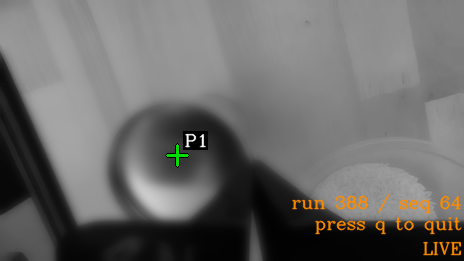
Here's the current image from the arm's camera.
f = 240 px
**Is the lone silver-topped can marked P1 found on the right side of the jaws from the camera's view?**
Nope.

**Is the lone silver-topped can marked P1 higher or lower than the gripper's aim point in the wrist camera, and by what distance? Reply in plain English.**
Should be 0.6 cm up.

